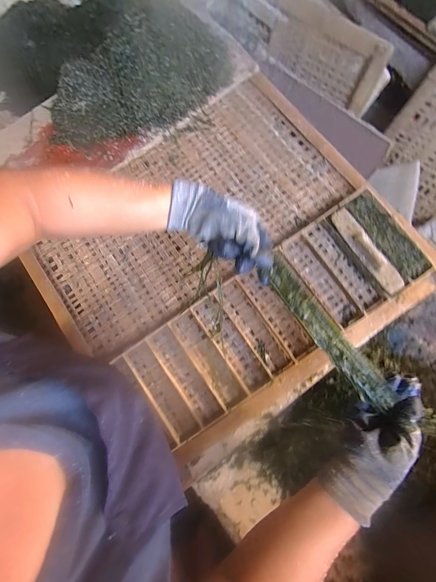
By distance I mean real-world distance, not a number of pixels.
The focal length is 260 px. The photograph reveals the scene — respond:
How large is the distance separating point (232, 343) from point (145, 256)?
0.299 metres

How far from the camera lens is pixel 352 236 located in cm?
58.9

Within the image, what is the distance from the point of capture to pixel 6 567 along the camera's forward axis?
0.149 metres

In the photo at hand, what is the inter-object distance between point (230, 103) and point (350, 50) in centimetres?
38.7

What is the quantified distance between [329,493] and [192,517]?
985mm

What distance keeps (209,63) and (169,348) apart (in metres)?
0.750

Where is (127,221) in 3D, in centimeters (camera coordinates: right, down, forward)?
(-12.2, -9.0, 35.1)

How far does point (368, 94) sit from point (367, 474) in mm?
948

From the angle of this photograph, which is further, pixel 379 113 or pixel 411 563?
pixel 379 113

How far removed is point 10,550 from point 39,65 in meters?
1.423

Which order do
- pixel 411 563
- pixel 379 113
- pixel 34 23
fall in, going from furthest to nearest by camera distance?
pixel 379 113 → pixel 34 23 → pixel 411 563

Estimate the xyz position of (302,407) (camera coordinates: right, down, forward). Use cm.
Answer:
(20.4, 28.8, 64.7)

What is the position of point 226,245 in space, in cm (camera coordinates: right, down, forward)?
(1.0, -6.2, 37.1)

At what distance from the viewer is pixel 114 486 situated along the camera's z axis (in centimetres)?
22.7

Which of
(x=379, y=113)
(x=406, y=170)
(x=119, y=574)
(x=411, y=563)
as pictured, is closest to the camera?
(x=119, y=574)

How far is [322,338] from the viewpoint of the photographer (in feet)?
1.290

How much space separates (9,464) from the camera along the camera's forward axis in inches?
7.06

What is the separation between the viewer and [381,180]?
83.9 cm

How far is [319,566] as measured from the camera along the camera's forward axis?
30.1cm

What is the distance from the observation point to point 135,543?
0.704 feet

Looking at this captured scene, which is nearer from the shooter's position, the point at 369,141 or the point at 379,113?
the point at 369,141

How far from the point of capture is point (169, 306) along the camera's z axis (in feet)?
2.006

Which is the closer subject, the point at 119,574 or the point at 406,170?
the point at 119,574
